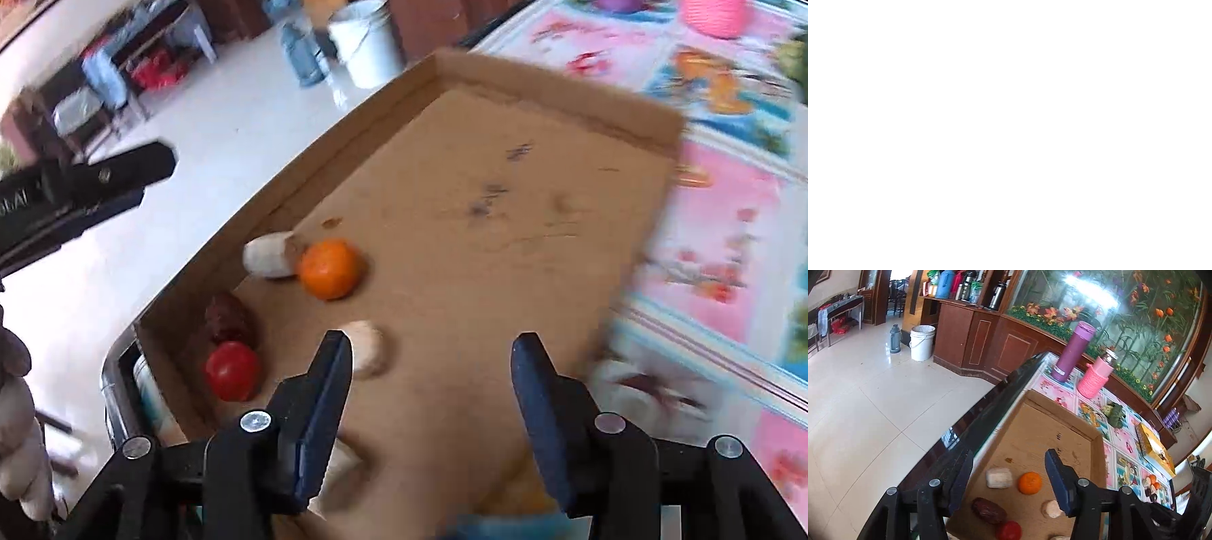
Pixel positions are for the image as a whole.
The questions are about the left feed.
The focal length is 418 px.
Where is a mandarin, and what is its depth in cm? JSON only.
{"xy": [332, 268], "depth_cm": 21.1}
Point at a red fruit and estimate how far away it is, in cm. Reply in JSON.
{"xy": [232, 371], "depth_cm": 18.5}
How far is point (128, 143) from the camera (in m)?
2.574
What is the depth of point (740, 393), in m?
0.139
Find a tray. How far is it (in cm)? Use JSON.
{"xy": [544, 90], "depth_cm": 27.0}
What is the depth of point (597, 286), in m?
0.192
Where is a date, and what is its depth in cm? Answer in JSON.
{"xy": [229, 315], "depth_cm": 21.0}
